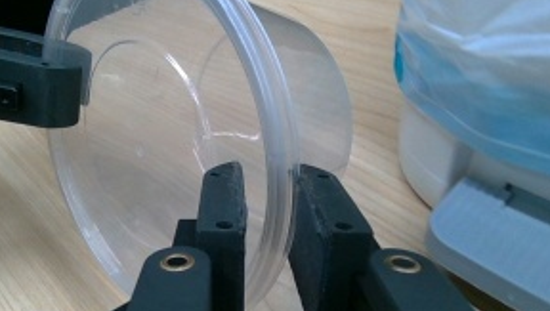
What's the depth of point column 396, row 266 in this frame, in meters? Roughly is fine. 0.07 meters.
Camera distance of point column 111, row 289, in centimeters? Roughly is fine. 17 centimeters.
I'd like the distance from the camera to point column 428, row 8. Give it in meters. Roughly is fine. 0.13 meters.
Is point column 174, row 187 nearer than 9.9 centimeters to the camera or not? No.
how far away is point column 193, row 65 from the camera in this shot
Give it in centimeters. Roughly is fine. 14 centimeters.
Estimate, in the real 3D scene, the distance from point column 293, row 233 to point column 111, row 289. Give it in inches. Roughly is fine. 4 inches.
